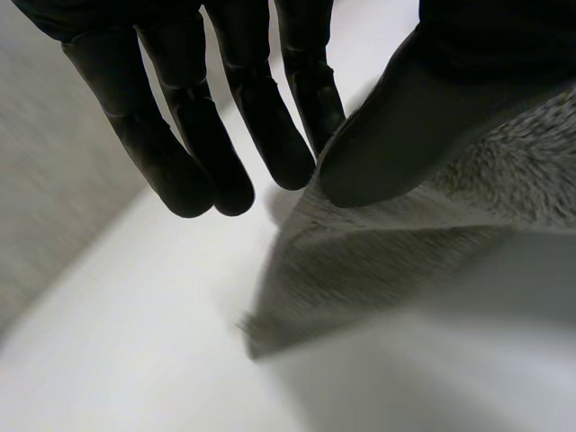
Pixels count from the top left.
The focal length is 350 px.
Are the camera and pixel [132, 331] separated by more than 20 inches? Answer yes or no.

No

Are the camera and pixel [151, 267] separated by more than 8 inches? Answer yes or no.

Yes

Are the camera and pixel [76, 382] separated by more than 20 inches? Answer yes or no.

No

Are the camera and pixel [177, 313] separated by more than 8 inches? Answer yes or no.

Yes

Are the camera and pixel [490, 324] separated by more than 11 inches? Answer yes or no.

No

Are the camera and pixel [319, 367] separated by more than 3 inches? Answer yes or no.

Yes

